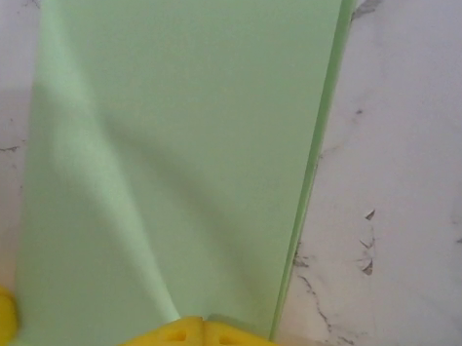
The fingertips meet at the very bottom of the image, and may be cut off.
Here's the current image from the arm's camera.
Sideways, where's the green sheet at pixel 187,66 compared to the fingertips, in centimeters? left by 0.4 centimeters
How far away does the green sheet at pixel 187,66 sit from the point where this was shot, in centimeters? 8.2 centimeters
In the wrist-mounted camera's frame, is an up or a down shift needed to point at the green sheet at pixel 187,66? up
